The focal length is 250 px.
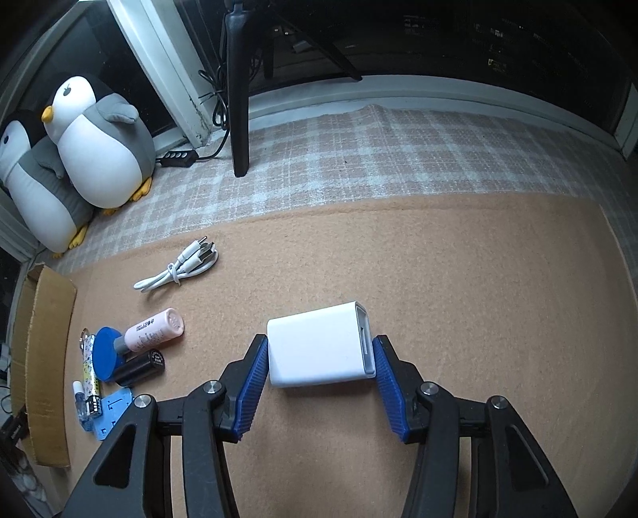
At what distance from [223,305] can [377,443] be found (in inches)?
5.11

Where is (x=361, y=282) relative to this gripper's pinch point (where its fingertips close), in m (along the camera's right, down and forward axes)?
(0.023, -0.033, 0.019)

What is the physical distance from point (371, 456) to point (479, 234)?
160 mm

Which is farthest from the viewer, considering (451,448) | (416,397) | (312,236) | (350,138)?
(350,138)

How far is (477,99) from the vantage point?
220 mm

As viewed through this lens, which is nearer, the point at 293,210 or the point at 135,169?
the point at 293,210

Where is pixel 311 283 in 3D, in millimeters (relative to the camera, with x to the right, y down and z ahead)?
(-6, 4, 154)

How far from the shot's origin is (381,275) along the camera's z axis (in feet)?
0.487

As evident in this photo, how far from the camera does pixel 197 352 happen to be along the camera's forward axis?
0.147 m

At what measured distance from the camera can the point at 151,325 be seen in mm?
138

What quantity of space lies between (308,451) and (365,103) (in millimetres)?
333

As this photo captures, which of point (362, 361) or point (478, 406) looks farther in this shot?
point (362, 361)

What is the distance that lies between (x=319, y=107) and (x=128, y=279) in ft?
0.933

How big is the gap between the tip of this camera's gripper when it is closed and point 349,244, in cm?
6.8

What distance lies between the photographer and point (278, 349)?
11.0 cm

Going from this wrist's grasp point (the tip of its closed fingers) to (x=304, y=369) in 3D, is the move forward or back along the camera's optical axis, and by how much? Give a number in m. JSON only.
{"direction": "back", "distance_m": 0.026}

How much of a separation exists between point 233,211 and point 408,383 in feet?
0.604

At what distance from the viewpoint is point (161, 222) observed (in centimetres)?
21.1

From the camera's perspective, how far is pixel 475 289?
13.4 centimetres

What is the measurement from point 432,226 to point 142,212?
30.2cm

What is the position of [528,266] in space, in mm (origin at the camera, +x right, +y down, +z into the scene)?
(150, -7, 131)

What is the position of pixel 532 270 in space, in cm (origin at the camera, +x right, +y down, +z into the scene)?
(15.3, -0.5, 12.9)

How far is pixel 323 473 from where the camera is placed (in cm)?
10.5

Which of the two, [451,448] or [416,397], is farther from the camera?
[416,397]

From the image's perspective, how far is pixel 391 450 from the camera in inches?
4.15

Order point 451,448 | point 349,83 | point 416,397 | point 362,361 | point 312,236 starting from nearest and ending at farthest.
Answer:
point 451,448
point 416,397
point 362,361
point 312,236
point 349,83

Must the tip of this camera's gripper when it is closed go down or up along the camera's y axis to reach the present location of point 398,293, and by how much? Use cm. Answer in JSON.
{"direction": "up", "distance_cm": 2.6}
